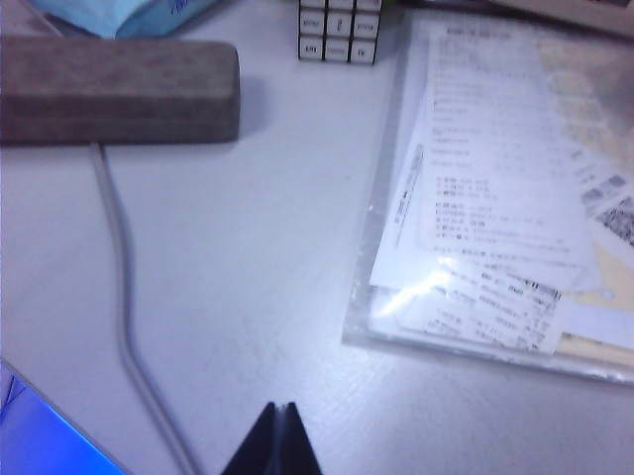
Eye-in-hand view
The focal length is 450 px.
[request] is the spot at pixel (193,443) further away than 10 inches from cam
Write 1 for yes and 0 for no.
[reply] 0
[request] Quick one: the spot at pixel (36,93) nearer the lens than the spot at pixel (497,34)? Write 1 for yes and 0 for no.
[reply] 1
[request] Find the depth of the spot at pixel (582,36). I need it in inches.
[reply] Roughly 14.1 inches
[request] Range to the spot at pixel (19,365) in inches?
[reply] Roughly 6.9 inches
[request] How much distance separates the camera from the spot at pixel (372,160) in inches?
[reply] Roughly 10.4 inches
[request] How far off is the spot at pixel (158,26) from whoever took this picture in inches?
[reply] Roughly 13.5 inches
